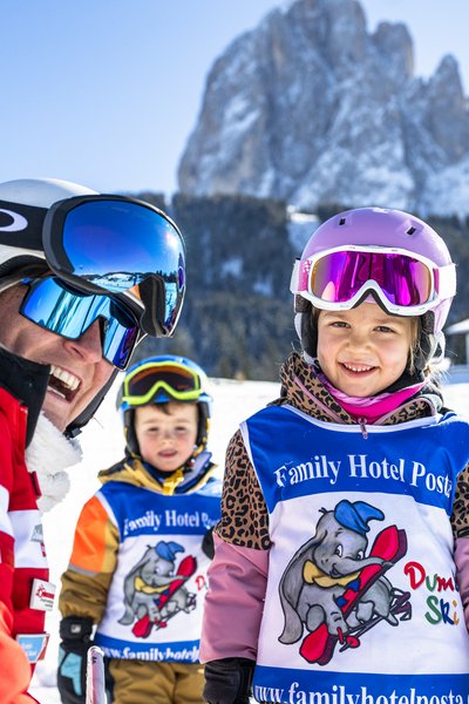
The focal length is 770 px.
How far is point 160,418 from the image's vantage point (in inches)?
165

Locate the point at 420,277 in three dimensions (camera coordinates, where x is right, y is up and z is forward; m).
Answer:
(0.63, 0.25, 2.60)

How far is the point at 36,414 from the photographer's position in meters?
1.73

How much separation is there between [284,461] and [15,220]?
1097 mm

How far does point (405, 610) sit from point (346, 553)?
0.22 m

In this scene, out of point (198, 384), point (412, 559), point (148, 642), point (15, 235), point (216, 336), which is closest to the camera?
point (15, 235)

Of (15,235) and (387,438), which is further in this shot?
(387,438)

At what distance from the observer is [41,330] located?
186 centimetres

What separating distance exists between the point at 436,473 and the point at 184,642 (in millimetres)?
1921

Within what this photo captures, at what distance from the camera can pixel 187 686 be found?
3.62 metres

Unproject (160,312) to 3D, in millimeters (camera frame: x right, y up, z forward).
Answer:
(-209, 110, 2152)

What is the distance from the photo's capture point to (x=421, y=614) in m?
2.14

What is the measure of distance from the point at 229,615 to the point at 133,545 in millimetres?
1573

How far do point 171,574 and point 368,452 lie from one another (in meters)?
1.79

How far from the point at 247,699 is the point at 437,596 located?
0.65m

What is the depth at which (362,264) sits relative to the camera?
2586 mm

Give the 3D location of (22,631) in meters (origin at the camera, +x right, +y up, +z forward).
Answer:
(-0.42, -0.55, 1.51)

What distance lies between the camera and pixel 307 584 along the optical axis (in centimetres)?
222

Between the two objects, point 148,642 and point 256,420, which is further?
point 148,642

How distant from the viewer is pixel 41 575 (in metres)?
1.54

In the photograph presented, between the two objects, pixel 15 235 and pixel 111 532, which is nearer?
pixel 15 235

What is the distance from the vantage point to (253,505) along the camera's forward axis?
2.41m

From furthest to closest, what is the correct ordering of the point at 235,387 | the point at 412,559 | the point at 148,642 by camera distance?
the point at 235,387
the point at 148,642
the point at 412,559
